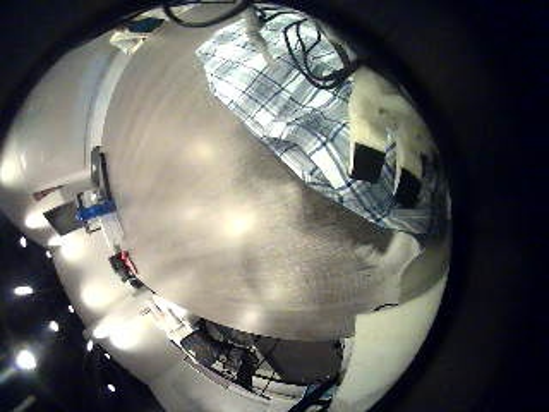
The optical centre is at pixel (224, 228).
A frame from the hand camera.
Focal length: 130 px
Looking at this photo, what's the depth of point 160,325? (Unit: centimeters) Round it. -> 205 cm
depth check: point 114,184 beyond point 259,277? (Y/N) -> Y
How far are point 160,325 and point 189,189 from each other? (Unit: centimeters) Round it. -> 301 cm
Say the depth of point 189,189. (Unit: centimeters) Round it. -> 20 cm
